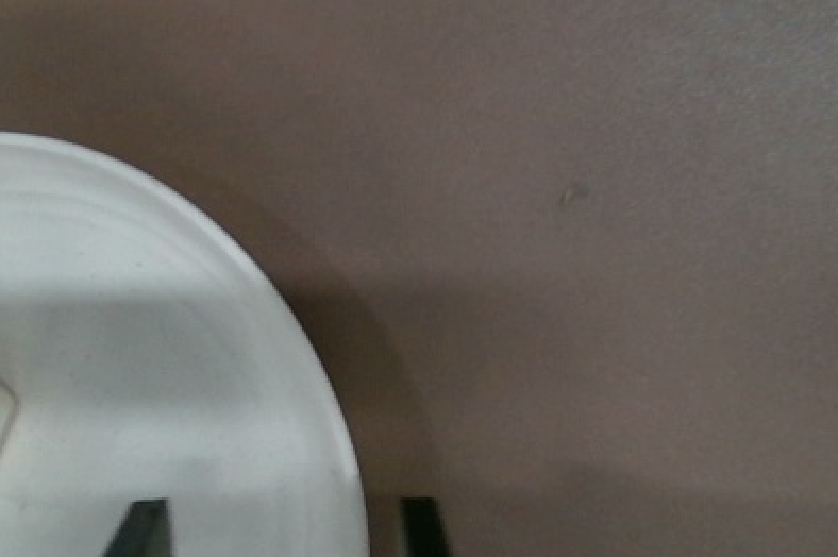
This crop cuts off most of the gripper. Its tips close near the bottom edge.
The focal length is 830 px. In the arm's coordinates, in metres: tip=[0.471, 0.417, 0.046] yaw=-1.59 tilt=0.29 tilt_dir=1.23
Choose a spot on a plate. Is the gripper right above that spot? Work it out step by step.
Plate: at (164, 375)
Where the gripper would land: (324, 493)
Gap right in the picture ≈ -0.042 m
Gap up in the picture ≈ 0.025 m
Picture right, in the arm's axes = (cos(yaw), sin(yaw)) = (cos(-1.59), sin(-1.59)) = (-0.019, -1.000)
Picture up, in the arm's axes = (-sin(yaw), cos(yaw)) = (1.000, -0.019)
Move = gap right * picture right + gap up * picture up = -0.042 * (-0.019, -1.000) + 0.025 * (1.000, -0.019) = (0.026, 0.042) m
Goal = tip + move = (0.471, 0.417) + (0.026, 0.042) = (0.497, 0.459) m
Distance to move = sqrt(0.026^2 + 0.042^2) = 0.049 m
Lined up (within 0.02 m)? 0.049 >= 0.02, so no
